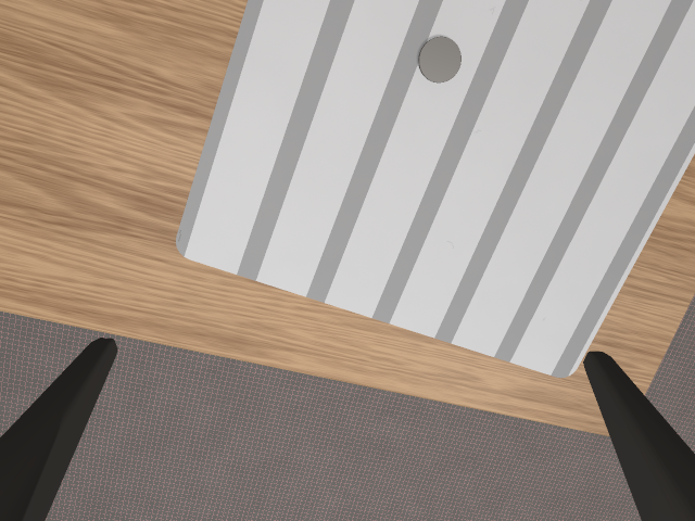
The forward distance from the fingertips along the gripper's pointing direction to the coin is twenty-one centimetres.
Compared with the jaws, the coin is off to the right.
Right now, the point at (357, 17) is twenty-one centimetres from the gripper tips.
In the gripper's forward direction, the gap from the tips to the point at (677, 21) measures twenty-three centimetres.
